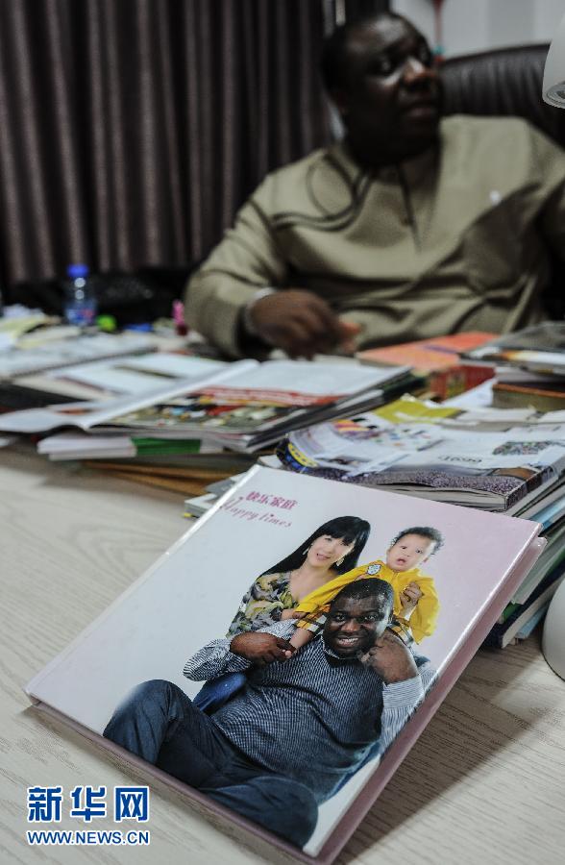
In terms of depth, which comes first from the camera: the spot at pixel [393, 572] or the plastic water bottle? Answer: spot at pixel [393, 572]
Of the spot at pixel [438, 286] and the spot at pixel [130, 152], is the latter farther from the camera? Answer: Yes.
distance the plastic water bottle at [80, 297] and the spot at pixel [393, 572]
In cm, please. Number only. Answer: 177
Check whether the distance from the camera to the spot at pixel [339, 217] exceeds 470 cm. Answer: No.
